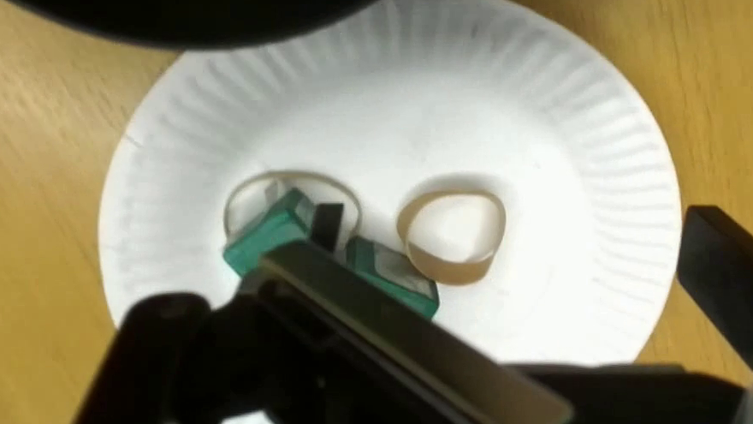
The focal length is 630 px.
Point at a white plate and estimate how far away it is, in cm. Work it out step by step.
Pixel: (622, 135)
Edge pixels: (120, 140), (679, 190)
Size in the image = sqrt((679 - 120)^2 + (190 - 140)^2) = 561 px
Actual size ≈ 21.9 cm
Distance from the camera = focal length * actual size / size in the image = 630 * 21.9 / 561 = 24.6 cm
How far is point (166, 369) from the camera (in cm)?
8.8
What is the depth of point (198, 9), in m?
0.188
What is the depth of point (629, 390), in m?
0.091
